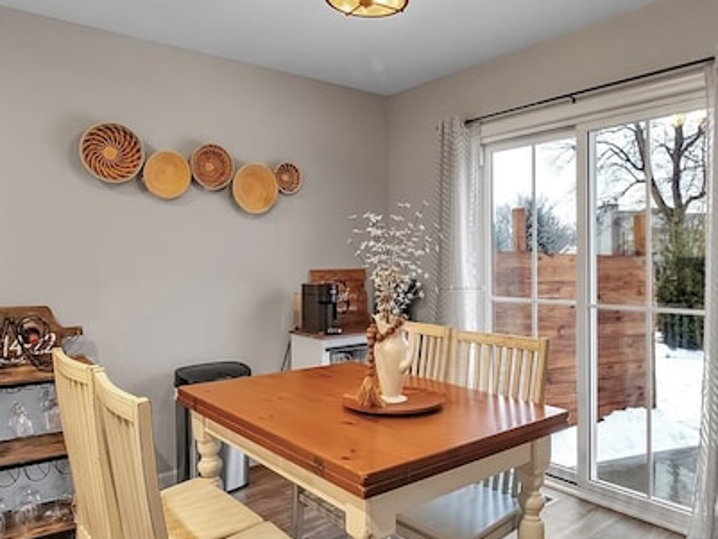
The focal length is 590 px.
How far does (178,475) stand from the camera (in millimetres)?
3323

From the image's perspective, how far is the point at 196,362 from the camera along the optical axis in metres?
3.43

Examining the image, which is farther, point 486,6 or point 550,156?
point 550,156

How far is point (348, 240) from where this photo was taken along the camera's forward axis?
412 cm

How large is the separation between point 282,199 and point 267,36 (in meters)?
1.00

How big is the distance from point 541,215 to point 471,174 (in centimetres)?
52

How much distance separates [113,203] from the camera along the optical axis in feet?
10.3

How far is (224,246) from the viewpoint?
3.53 metres

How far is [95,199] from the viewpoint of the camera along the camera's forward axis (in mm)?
3095

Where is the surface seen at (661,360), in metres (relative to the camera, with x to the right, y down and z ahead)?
(1.46, 0.44, 2.79)

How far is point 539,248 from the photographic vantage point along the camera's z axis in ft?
11.0

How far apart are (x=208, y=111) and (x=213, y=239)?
74 centimetres

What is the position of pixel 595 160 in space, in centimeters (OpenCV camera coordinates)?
(124, -57, 305)

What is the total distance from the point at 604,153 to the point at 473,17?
96cm

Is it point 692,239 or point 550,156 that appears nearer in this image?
point 692,239

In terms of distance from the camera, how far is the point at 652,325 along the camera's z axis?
9.22 ft

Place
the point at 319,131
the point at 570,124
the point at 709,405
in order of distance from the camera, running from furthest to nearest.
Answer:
the point at 319,131 > the point at 570,124 > the point at 709,405

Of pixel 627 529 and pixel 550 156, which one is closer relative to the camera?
pixel 627 529

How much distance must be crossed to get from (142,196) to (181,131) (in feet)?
1.43

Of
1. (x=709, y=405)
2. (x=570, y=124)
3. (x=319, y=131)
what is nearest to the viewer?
(x=709, y=405)

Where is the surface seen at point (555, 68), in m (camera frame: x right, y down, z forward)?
(1.06, -1.08, 3.15)

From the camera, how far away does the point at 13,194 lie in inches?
113

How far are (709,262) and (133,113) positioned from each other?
2.89 metres
